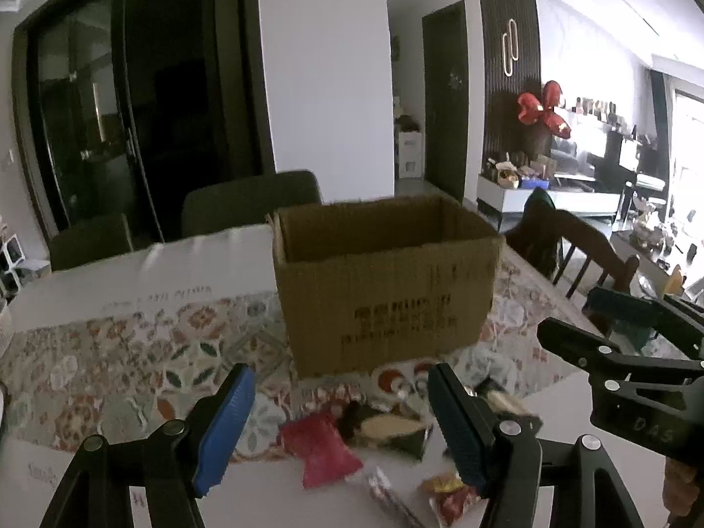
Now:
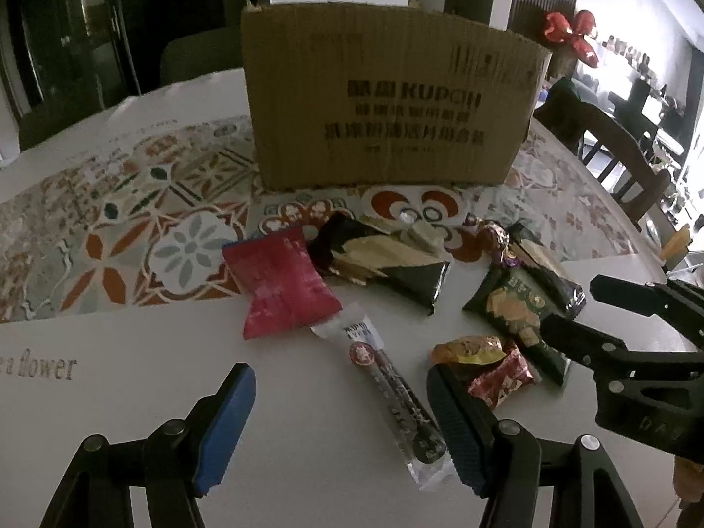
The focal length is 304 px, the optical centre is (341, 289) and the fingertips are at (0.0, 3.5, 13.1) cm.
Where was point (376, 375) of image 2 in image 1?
[386, 503]
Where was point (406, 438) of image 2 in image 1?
out of view
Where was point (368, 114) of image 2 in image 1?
[370, 326]
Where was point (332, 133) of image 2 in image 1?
[345, 341]
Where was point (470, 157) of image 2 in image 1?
[448, 334]
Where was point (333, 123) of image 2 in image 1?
[346, 335]
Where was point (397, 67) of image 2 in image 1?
[388, 293]
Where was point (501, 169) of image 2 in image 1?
[475, 334]
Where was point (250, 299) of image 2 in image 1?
[303, 462]
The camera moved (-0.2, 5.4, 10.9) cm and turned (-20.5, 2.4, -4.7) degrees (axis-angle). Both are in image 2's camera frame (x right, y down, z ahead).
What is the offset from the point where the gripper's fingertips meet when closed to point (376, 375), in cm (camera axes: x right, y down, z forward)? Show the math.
In image 1: (386, 503)
Lens distortion: too large to triangulate
Depth by eye ≈ 14.3 cm
Right of the camera ≈ 1.7 cm
Down from the camera ≈ 4.2 cm
Offset = (right, down, depth) - fingertips = (1.7, 4.2, 14.3) - (0.0, 3.5, 13.1) = (1.7, 0.7, 1.2) cm
Between the fingers? maybe
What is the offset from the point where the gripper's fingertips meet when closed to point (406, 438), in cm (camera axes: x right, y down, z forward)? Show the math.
In image 1: out of view, so can't triangulate
Depth by eye ≈ 12.6 cm
Right of the camera ≈ 3.0 cm
Down from the camera ≈ 6.9 cm
Offset = (right, down, depth) - fingertips = (3.0, 6.9, 12.6) - (0.0, 3.5, 13.1) = (3.0, 3.4, -0.5) cm
Between the fingers? no
